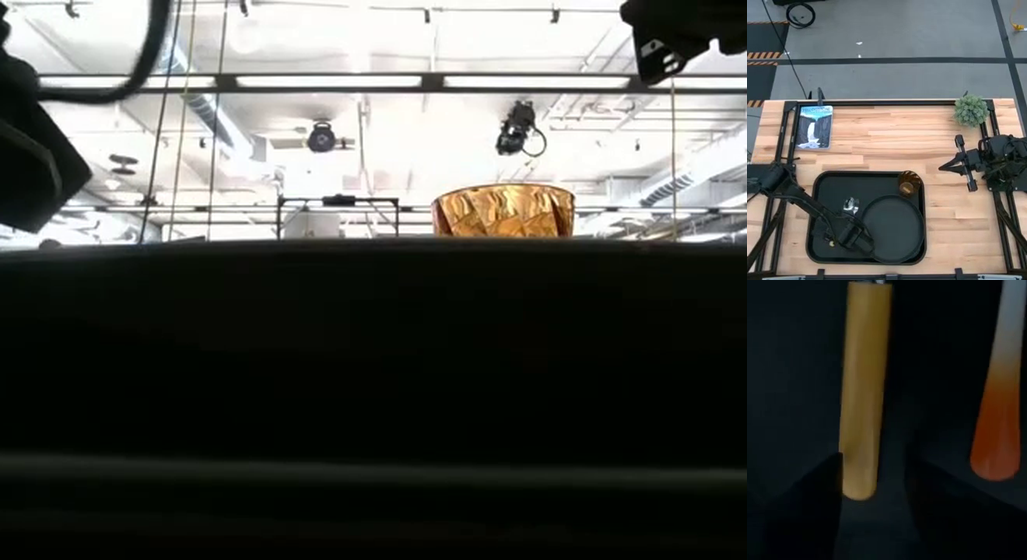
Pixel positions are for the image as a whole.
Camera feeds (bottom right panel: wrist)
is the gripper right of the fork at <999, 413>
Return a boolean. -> false
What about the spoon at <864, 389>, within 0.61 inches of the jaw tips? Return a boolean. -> false
